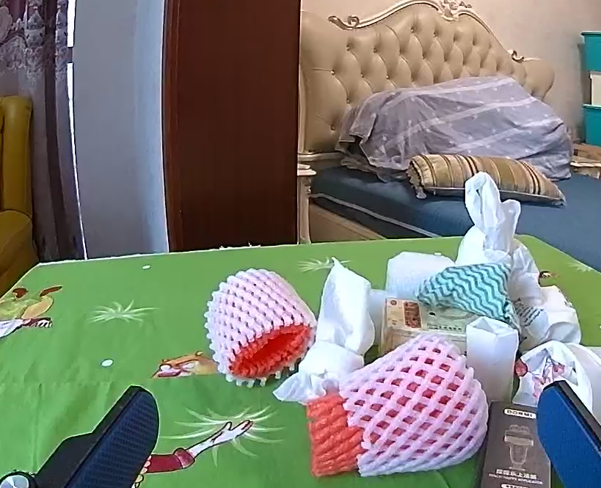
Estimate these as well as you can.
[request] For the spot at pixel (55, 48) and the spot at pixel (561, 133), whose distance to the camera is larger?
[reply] spot at pixel (561, 133)
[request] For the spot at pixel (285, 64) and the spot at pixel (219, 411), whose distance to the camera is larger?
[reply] spot at pixel (285, 64)
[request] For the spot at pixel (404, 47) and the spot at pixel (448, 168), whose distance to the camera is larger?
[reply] spot at pixel (404, 47)
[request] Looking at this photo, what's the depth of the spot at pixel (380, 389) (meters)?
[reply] 0.2
